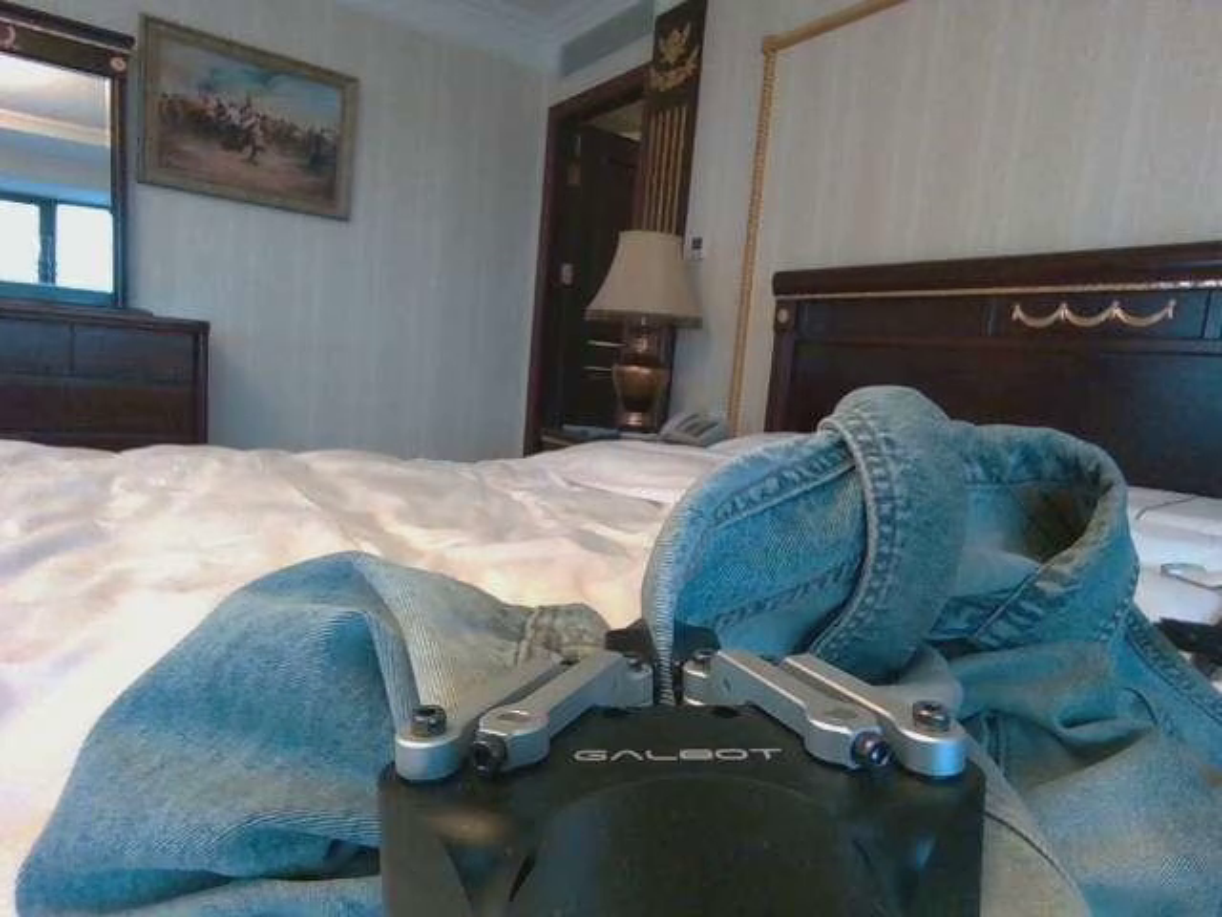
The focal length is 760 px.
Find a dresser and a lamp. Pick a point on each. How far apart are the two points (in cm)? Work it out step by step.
Dresser: pixel (90, 377), depth ≈ 251.4 cm
Lamp: pixel (646, 291), depth ≈ 263.8 cm
Offset in the image plane ≈ 189.9 cm
Depth offset = 263.8 - 251.4 = 12.4 cm
Total distance = √(offset in the image plane² + depth offset²) = √(189.9² + 12.4²) = 190.3 cm
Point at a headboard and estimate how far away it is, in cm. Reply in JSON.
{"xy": [1096, 344], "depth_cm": 171.6}
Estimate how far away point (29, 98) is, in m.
2.659
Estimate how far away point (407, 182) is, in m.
3.496
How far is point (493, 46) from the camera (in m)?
3.623
